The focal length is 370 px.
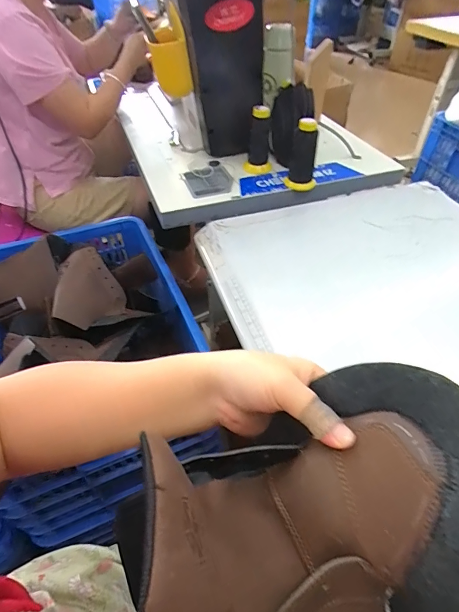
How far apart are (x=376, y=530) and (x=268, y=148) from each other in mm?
707

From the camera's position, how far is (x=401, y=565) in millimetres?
201

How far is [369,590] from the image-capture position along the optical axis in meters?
0.217

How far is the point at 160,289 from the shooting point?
2.722 feet

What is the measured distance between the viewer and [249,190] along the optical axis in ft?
2.362

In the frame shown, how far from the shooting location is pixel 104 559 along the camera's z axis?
42.3 cm

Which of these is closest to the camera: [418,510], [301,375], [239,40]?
[418,510]

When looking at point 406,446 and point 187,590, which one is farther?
point 406,446

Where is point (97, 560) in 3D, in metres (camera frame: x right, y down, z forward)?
(-0.149, 0.288, 0.418)

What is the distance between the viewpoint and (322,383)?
0.890ft

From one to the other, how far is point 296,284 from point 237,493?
515 millimetres

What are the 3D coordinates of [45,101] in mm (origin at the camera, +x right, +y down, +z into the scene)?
(-412, -456, 826)

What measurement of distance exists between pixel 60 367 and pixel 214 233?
38.9 cm

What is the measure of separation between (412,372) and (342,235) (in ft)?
1.666

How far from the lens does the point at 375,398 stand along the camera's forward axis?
0.810 feet

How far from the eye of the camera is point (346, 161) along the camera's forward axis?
809 millimetres

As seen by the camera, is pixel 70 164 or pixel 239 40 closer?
pixel 239 40

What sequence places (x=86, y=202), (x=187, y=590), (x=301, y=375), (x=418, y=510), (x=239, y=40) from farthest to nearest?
(x=86, y=202)
(x=239, y=40)
(x=301, y=375)
(x=418, y=510)
(x=187, y=590)

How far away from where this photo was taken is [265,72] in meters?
0.832

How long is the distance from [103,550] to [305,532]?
1.041 ft

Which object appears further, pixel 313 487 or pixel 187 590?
pixel 313 487

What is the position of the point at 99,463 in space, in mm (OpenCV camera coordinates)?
(-206, 251, 587)

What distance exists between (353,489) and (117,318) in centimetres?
53.6
